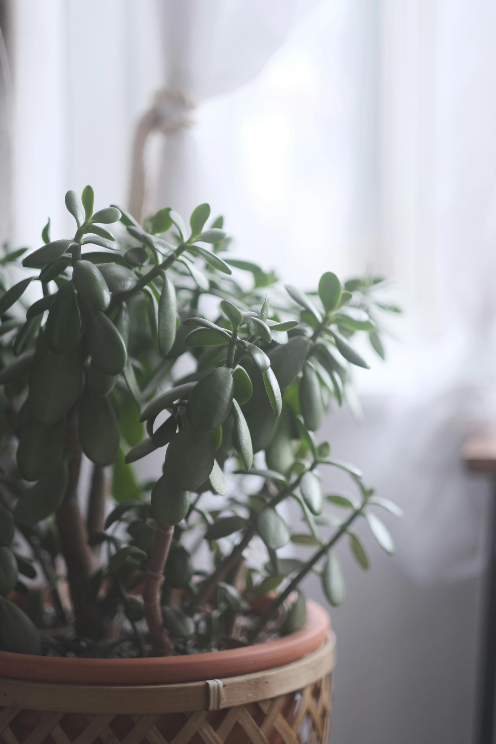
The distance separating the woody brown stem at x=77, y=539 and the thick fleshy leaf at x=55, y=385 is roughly 14 centimetres.
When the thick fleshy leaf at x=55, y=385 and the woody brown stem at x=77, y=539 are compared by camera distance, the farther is the woody brown stem.
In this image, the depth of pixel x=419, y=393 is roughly 83 centimetres.
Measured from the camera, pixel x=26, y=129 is 86 centimetres away.
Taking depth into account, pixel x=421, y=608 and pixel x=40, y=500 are 41 centimetres apart.
